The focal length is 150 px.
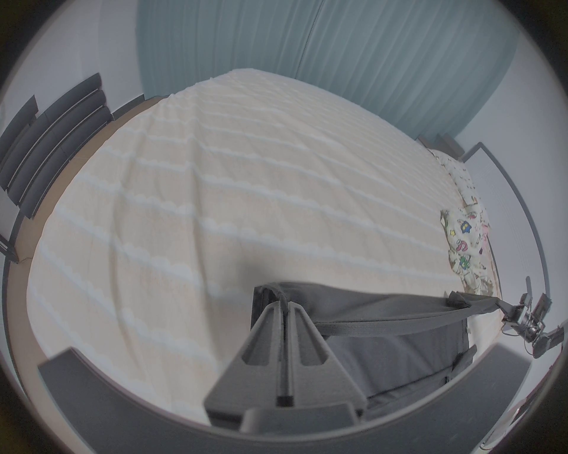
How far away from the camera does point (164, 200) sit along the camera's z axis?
0.593 feet

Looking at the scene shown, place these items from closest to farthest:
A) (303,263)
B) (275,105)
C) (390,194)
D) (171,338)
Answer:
(171,338), (303,263), (390,194), (275,105)

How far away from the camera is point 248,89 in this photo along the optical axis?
459mm

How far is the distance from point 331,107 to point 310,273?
0.73 meters

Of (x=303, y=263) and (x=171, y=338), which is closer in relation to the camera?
(x=171, y=338)

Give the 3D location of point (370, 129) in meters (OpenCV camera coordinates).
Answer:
(0.403, -0.445, 0.565)

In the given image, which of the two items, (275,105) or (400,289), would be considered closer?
(400,289)

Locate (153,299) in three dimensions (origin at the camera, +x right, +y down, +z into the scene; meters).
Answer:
(-0.141, 0.079, 0.127)

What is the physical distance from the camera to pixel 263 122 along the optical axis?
33.6cm

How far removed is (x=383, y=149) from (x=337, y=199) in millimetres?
430

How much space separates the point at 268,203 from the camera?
0.22 m

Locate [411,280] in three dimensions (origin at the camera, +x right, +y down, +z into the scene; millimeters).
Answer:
(244, 103, 229)

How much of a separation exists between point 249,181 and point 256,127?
18.1 cm

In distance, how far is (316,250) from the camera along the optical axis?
20.9cm

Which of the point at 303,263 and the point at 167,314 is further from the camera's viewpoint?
the point at 303,263

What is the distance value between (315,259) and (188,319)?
16.9 cm

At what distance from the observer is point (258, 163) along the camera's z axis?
25.9 centimetres

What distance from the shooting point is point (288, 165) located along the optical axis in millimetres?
275

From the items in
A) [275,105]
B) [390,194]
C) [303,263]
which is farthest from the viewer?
[275,105]

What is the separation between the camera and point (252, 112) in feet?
1.15

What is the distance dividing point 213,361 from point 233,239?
14.1cm

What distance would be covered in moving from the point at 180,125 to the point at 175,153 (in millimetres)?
109

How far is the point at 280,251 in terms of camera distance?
0.641 feet
